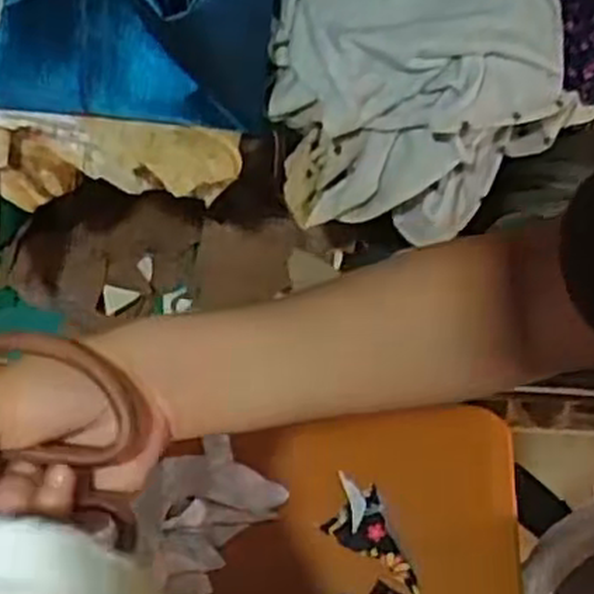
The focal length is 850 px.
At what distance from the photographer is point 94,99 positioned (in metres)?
0.559

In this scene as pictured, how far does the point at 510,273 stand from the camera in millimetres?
387

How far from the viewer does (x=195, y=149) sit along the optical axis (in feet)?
1.888

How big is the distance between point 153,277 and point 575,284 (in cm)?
53.2

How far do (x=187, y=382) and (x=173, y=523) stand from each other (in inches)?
11.30

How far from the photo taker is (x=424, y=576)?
0.575m

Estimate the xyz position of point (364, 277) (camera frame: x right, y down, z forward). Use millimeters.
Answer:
(30, -8, 389)

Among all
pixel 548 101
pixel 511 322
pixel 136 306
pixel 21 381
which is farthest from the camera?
pixel 136 306

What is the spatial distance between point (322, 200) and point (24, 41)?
8.55 inches

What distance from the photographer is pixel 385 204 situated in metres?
0.595

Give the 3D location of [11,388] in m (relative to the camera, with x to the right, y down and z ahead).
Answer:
(-0.104, 0.034, 0.311)

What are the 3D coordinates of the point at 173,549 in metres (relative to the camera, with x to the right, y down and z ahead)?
(-0.088, 0.180, 0.593)

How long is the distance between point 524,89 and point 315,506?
312mm

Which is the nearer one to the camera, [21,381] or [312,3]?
[21,381]

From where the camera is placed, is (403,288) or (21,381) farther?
(403,288)

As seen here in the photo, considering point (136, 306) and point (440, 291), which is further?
point (136, 306)

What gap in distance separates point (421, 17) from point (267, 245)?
0.327 meters

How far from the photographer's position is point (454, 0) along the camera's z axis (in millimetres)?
528

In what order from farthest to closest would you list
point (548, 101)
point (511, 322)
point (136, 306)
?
point (136, 306) > point (548, 101) > point (511, 322)

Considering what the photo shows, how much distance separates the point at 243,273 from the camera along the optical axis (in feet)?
2.696

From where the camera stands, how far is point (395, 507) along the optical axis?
0.601 meters

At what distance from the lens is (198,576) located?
1.917ft

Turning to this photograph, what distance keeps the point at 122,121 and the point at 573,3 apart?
0.301 meters
